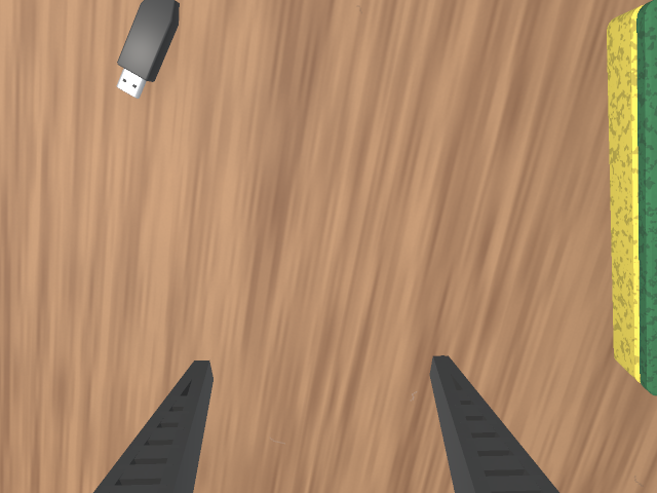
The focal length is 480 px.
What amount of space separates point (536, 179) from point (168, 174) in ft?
0.41

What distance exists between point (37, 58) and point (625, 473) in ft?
0.85

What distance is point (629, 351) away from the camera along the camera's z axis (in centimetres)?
15.6

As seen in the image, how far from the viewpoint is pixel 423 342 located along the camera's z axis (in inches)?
6.91

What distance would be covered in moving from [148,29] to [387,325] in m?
0.13

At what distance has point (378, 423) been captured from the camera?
185 millimetres

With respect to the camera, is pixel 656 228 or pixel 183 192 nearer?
pixel 656 228

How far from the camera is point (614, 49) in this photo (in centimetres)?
14.1

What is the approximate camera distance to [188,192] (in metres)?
0.17

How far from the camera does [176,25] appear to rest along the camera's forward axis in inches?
6.09

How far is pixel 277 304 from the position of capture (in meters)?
0.18

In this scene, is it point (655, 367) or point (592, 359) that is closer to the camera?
point (655, 367)

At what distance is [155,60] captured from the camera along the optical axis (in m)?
0.15

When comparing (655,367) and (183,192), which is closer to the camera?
(655,367)

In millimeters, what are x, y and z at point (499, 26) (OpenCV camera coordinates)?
(53, -68, 148)

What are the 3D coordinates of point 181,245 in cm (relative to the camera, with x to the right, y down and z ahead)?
(-5.4, 0.0, 17.5)

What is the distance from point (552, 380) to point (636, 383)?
1.14 inches
